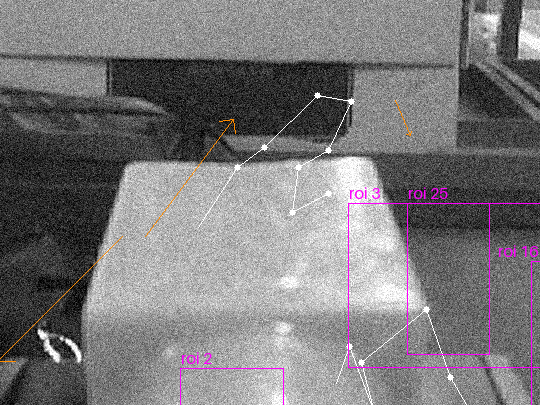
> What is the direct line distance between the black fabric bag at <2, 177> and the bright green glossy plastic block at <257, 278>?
26.9 inches
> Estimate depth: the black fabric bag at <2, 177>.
29.2 inches
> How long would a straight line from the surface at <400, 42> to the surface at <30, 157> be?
16.6 inches
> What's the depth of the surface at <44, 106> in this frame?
30.6 inches
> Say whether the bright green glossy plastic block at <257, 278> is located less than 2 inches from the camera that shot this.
No
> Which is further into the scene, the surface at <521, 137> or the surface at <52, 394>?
The surface at <521, 137>
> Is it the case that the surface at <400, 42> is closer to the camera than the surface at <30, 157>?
No
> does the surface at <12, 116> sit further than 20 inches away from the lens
Yes
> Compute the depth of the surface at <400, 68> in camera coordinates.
39.3 inches
